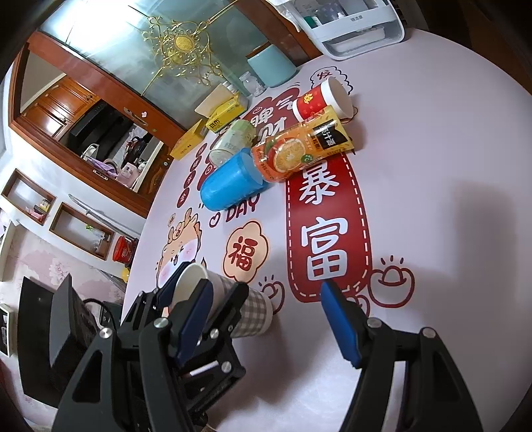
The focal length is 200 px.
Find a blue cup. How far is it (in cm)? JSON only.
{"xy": [237, 180], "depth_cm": 27.7}
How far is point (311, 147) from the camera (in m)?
0.22
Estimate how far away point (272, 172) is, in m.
0.25
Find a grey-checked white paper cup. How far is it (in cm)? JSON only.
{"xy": [255, 311], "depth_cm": 18.0}
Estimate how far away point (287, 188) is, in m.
0.28
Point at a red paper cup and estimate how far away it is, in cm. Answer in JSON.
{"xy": [331, 93], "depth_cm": 21.7}
